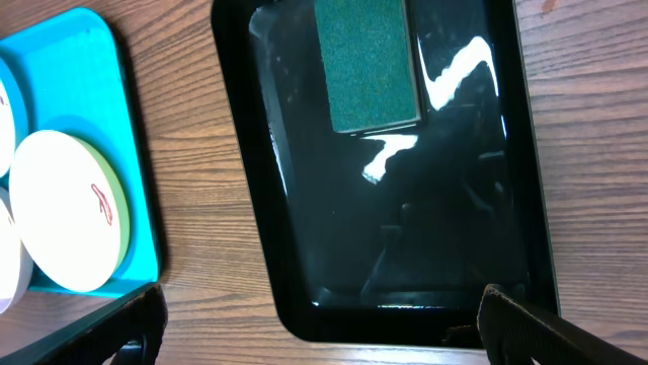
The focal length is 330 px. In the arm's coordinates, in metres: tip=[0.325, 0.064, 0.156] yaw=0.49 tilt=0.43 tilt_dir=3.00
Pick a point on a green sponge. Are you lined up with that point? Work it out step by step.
Green sponge: pixel (360, 24)
Going straight down, the gripper lands at: (398, 191)
Gap right in the picture ≈ -0.024 m
Gap up in the picture ≈ 0.112 m
Picture right, in the arm's axes = (cos(yaw), sin(yaw)) = (cos(0.49), sin(0.49)) = (0.882, 0.471)
Picture up, in the arm's axes = (-sin(yaw), cos(yaw)) = (-0.471, 0.882)
Move = gap right × picture right + gap up × picture up = -0.024 × (0.882, 0.471) + 0.112 × (-0.471, 0.882) = (-0.074, 0.087) m
Target = tip + move = (0.325, 0.064) + (-0.074, 0.087) = (0.251, 0.151) m
Length of the move = √((-0.074)² + 0.087²) = 0.114 m
Lined up (within 0.02 m)? 0.114 ≥ 0.02, so no
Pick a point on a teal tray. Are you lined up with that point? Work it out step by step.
Teal tray: pixel (59, 56)
Going straight down, the gripper lands at: (398, 191)
Gap right in the picture ≈ -0.373 m
Gap up in the picture ≈ 0.122 m
Picture right, in the arm's axes = (cos(yaw), sin(yaw)) = (cos(0.49), sin(0.49)) = (0.882, 0.471)
Picture up, in the arm's axes = (-sin(yaw), cos(yaw)) = (-0.471, 0.882)
Move = gap right × picture right + gap up × picture up = -0.373 × (0.882, 0.471) + 0.122 × (-0.471, 0.882) = (-0.386, -0.068) m
Target = tip + move = (0.325, 0.064) + (-0.386, -0.068) = (-0.061, -0.004) m
Length of the move = √((-0.386)² + (-0.068)²) = 0.392 m
Lined up (within 0.02 m)? 0.392 ≥ 0.02, so no
